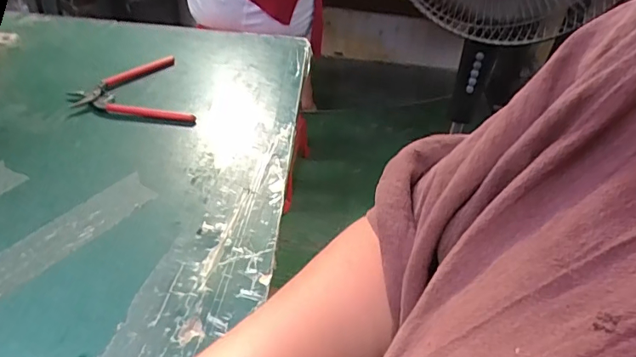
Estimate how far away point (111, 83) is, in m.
0.552
